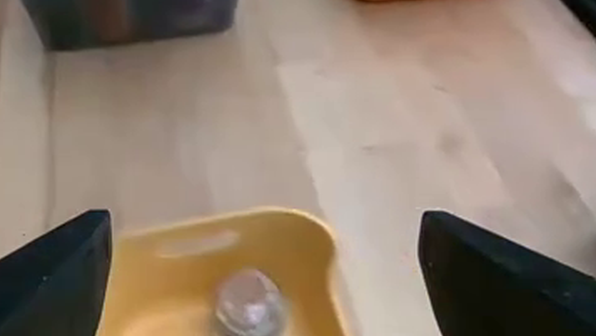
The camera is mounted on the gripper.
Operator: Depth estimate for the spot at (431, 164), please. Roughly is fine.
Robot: 43 centimeters.
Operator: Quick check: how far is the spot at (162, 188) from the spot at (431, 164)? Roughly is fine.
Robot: 20 centimeters.
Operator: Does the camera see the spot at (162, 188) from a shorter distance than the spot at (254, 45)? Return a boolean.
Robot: True
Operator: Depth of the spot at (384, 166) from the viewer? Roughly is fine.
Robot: 42 centimeters.
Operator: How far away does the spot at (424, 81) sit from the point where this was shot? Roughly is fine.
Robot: 48 centimeters.
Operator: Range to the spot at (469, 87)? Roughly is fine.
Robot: 48 centimeters.
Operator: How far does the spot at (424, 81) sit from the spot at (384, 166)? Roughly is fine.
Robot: 10 centimeters.
